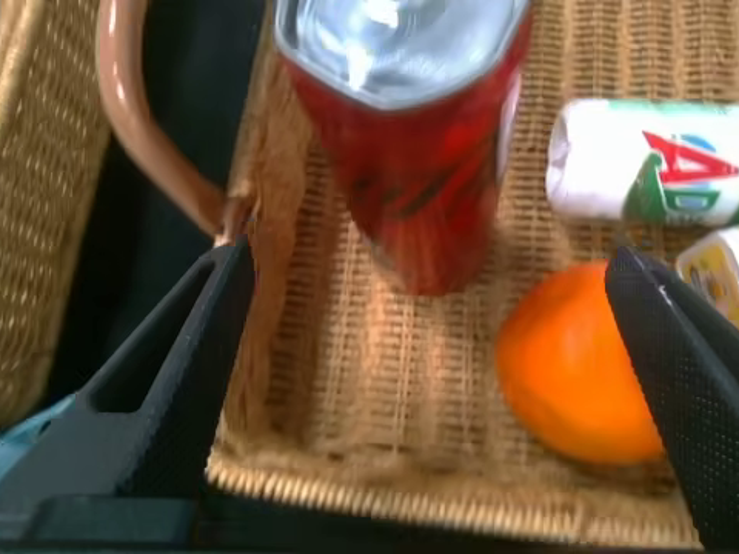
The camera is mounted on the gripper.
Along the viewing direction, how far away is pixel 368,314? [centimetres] 23.8 centimetres.
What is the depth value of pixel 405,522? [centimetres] It's roughly 21.0 centimetres from the lens.
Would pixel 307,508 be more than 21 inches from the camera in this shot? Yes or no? No
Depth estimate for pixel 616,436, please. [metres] It's roughly 0.148 metres from the lens.
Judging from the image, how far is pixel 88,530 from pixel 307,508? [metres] It's about 0.170 metres.
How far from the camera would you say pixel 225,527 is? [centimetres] It's 21.9 centimetres away.
